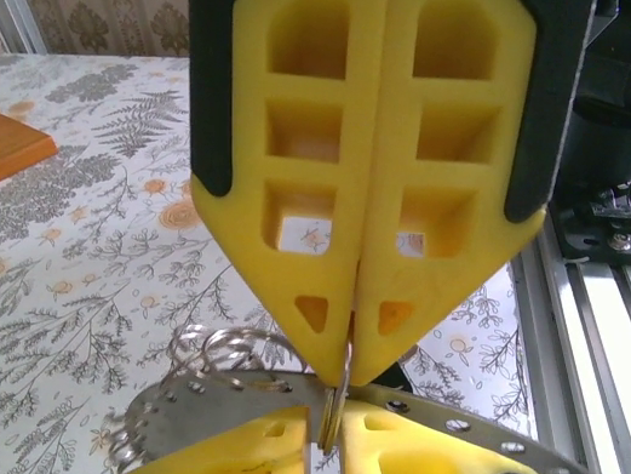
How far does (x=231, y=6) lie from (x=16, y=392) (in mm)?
286

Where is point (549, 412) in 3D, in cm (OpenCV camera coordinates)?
(12.3, 9.3, 24.4)

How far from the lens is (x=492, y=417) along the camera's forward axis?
24.1cm

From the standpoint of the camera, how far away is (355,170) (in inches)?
2.57

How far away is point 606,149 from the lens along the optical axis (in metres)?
0.35

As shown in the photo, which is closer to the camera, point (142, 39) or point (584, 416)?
point (584, 416)

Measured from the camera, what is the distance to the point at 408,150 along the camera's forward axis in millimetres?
65

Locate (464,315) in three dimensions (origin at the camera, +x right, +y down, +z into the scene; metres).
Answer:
(0.094, 0.050, 0.295)

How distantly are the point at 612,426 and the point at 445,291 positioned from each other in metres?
0.23

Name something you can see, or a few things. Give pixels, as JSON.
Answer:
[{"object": "keyring", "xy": [334, 405]}]

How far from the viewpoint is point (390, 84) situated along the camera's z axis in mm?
63

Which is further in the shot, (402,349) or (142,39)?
(142,39)

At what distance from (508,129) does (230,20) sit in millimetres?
39

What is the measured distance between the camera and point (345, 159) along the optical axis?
65 mm

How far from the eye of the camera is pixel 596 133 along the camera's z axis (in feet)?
1.13

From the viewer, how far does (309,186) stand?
0.07m

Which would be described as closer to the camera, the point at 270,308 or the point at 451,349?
the point at 270,308
